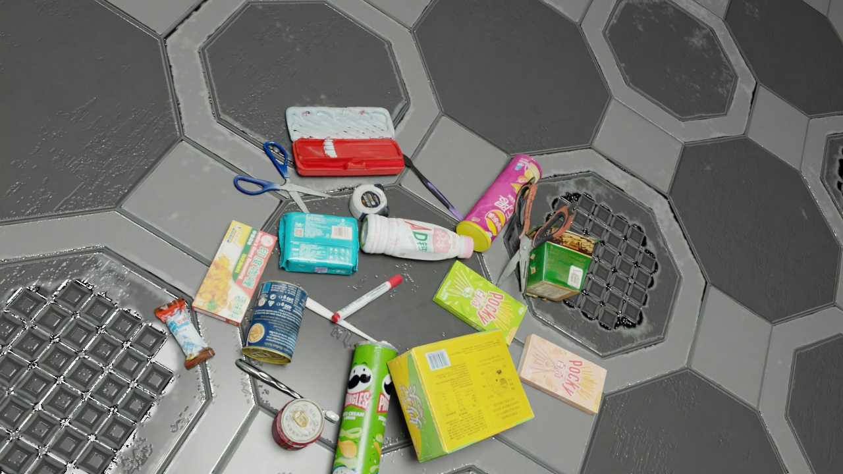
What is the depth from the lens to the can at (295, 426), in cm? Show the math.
Opposite edges: (271, 425), (324, 425)
Real size across the line of sight ≈ 7.5 cm
Apparent size = 324 − 271 = 53 px
Focal length ≈ 600 px
Distance from the camera = focal length × real size / apparent size = 600 × 7.5 / 53 = 84.9 cm
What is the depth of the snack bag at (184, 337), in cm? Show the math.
Opposite edges: (167, 303), (201, 362)
Real size across the line of sight ≈ 10.2 cm
Apparent size = √((201 − 167)² + (362 − 303)²) = 68 px
Distance from the camera = focal length × real size / apparent size = 600 × 10.2 / 68 = 90.0 cm
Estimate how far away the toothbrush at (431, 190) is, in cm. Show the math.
Opposite edges: (402, 156), (461, 220)
Real size across the line of sight ≈ 16.4 cm
Apparent size = √((461 − 402)² + (220 − 156)²) = 87 px
Distance from the camera = focal length × real size / apparent size = 600 × 16.4 / 87 = 113.1 cm
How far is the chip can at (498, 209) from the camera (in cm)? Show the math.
Opposite edges: (540, 166), (473, 248)
Real size across the line of sight ≈ 20.0 cm
Apparent size = √((540 − 473)² + (248 − 166)²) = 106 px
Distance from the camera = focal length × real size / apparent size = 600 × 20.0 / 106 = 113.2 cm
